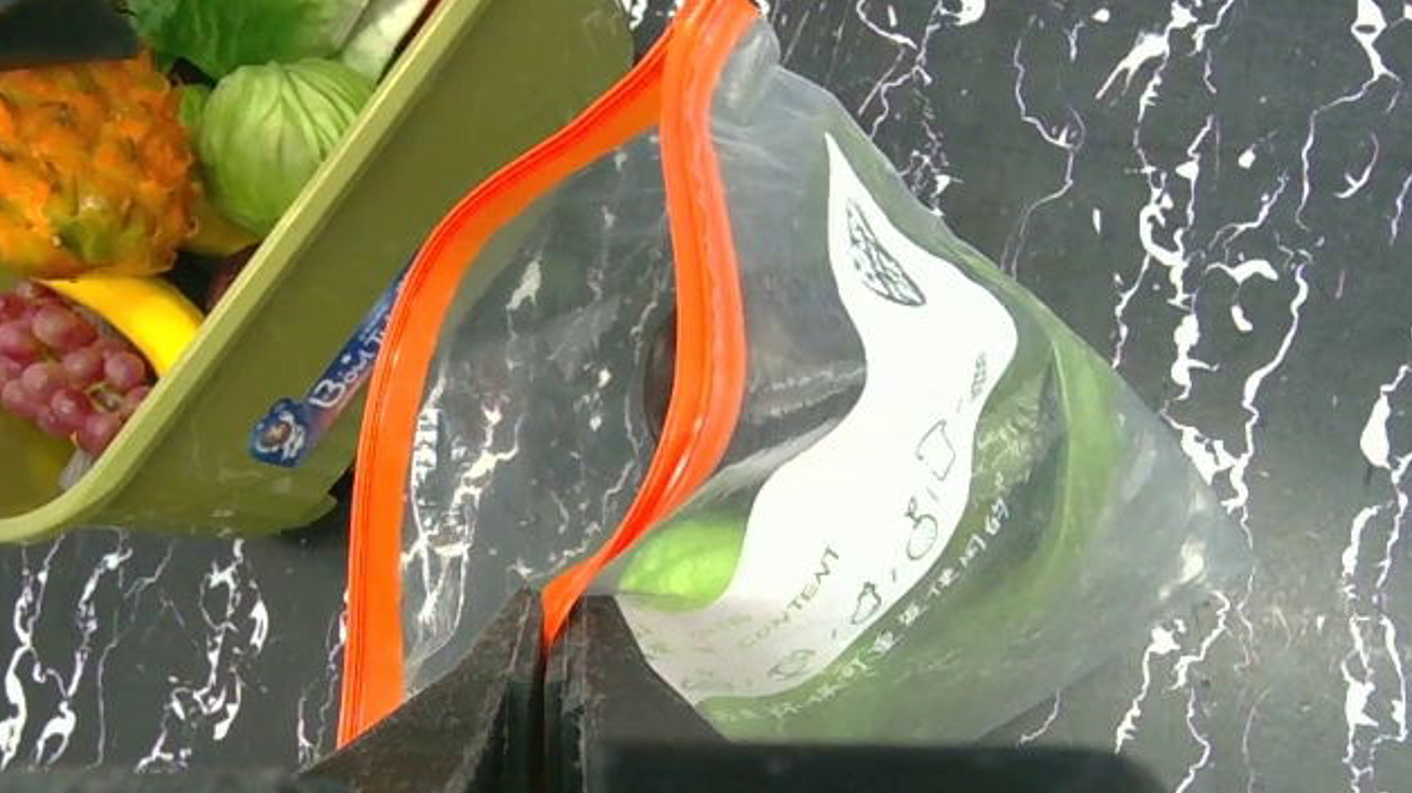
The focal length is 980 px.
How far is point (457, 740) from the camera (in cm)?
8.8
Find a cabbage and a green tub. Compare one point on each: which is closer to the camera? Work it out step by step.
Cabbage: at (284, 108), depth: about 42.8 cm
Green tub: at (516, 57), depth: about 38.5 cm
Compare the depths: 38.5 < 42.8
Closer: green tub
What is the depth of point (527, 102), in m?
0.409
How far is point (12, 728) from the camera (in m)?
0.581
